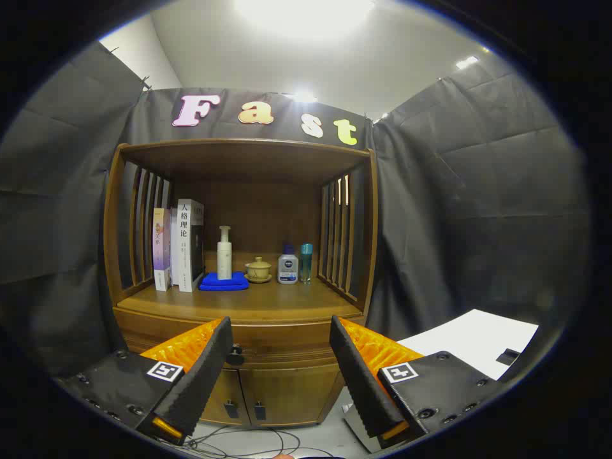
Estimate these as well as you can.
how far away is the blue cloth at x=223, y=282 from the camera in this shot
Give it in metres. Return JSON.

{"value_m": 0.506}

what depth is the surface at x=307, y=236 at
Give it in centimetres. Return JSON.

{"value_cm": 73.0}

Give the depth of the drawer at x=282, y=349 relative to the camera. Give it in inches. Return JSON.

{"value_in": 13.2}

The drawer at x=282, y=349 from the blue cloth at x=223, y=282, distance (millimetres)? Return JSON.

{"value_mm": 266}

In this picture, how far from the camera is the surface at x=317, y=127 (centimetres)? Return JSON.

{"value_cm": 117.7}

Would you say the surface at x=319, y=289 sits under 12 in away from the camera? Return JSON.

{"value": false}

